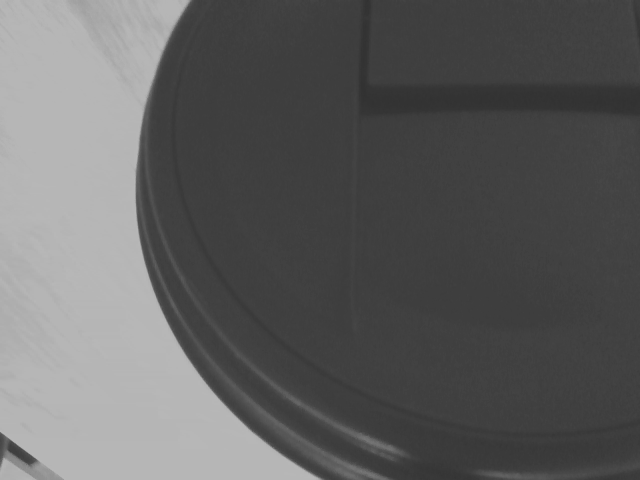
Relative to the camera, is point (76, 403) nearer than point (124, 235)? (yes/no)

no

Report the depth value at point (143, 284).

approx. 40.9 cm

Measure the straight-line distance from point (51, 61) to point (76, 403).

approx. 26.4 cm

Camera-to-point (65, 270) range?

approx. 38.8 cm

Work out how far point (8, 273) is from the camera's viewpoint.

approx. 37.8 cm

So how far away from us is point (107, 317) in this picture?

approx. 41.8 cm

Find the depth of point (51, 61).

approx. 31.3 cm

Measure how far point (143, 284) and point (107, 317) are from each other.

approx. 3.7 cm

